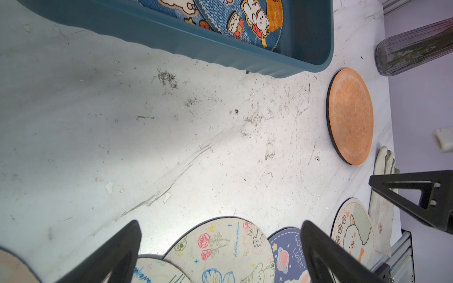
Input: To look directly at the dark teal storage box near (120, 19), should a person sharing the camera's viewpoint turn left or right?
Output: left
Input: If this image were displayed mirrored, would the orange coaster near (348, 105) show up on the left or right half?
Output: left
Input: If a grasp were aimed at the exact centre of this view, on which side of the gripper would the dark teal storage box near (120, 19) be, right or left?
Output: left
